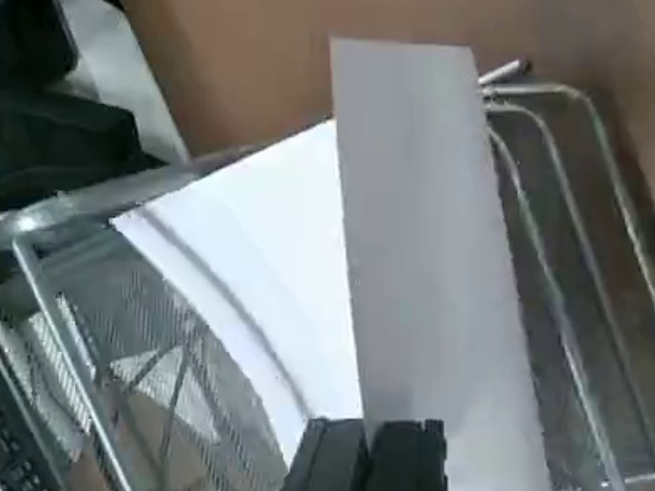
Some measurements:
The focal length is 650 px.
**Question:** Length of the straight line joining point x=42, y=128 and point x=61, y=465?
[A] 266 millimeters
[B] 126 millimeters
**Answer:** A

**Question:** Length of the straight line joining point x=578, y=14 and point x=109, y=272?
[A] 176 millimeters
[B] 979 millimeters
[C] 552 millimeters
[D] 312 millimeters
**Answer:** D

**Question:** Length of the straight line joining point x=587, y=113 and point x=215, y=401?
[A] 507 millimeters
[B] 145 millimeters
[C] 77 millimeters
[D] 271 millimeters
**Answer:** D

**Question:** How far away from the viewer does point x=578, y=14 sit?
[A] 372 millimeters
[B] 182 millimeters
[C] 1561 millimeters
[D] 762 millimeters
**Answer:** A

